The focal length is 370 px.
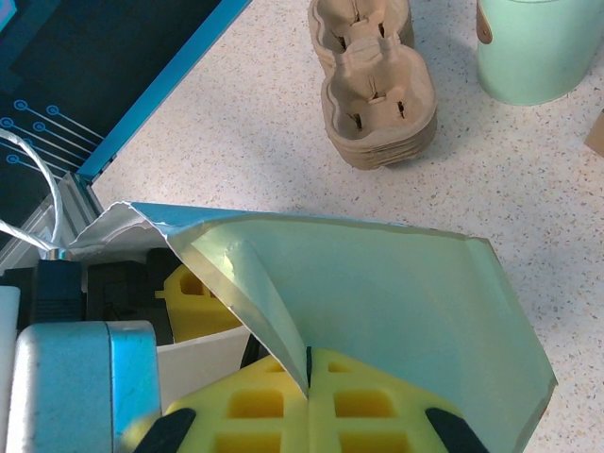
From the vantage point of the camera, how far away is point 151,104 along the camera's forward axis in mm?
659

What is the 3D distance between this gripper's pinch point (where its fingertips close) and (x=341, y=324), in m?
0.016

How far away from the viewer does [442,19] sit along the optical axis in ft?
1.489

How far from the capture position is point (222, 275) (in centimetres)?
8.2

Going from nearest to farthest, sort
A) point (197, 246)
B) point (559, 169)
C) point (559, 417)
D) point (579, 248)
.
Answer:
1. point (197, 246)
2. point (559, 417)
3. point (579, 248)
4. point (559, 169)

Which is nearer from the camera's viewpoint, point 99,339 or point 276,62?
point 99,339

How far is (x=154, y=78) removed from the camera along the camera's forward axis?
26.73 inches

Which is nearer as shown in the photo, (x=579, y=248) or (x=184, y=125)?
(x=579, y=248)

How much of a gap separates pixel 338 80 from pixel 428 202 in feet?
0.529

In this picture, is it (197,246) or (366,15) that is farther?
(366,15)

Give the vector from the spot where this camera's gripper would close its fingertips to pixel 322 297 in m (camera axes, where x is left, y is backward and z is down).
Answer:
(-0.004, -0.010, -0.016)

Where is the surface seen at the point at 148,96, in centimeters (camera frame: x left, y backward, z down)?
(28.2, -67.0, -24.4)

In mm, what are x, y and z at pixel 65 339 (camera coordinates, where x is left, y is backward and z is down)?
(45, -69, 20)

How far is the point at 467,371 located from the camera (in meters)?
0.133

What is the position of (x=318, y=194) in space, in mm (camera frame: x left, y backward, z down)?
(-19, -458, -44)

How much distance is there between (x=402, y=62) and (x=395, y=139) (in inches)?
3.40

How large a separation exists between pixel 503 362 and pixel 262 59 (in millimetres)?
538

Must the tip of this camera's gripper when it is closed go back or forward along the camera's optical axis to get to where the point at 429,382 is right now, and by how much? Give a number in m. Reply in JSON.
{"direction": "forward", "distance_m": 0.024}

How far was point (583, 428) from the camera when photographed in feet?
0.976

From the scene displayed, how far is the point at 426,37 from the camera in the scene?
1.496ft

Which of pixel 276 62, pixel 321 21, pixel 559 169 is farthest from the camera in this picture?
pixel 276 62

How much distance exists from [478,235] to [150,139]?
1.725 ft

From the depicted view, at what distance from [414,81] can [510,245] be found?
0.183m

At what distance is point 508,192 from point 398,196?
109mm

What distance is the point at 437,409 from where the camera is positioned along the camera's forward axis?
0.063m

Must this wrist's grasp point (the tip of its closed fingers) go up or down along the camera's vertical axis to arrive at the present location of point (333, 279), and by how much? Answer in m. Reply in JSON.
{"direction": "up", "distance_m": 0.020}

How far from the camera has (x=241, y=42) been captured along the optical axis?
594 millimetres
